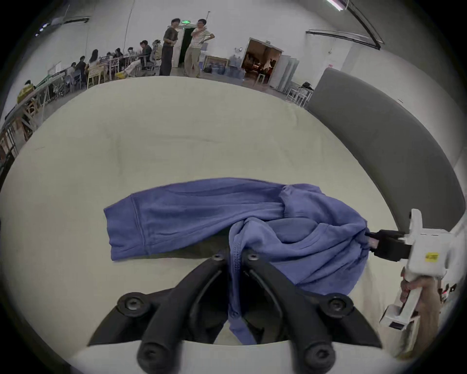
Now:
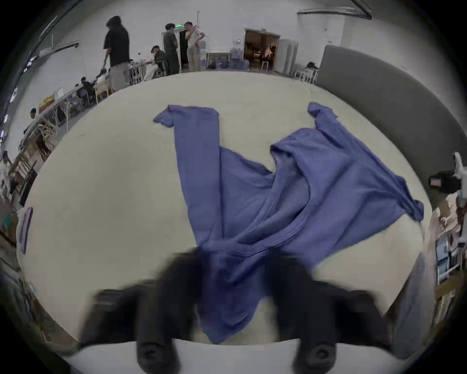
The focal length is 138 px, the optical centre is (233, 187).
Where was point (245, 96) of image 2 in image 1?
[201, 135]
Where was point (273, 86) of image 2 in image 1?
[251, 115]
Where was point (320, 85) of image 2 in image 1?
[310, 110]
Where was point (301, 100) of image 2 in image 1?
[280, 138]
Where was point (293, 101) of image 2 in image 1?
[267, 143]
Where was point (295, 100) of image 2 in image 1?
[271, 139]
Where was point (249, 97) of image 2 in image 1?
[206, 137]
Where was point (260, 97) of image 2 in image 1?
[222, 137]
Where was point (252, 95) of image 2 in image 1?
[212, 133]
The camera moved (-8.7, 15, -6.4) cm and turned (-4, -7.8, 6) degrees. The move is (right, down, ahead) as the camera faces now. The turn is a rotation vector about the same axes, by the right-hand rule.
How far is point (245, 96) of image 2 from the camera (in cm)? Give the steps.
Same point in image 1: (201, 135)
Lens distortion: too large to triangulate
Depth ≈ 38.3 cm
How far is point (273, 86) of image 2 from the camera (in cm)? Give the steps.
Same point in image 1: (251, 115)
Lens distortion: too large to triangulate
Depth ≈ 53.0 cm
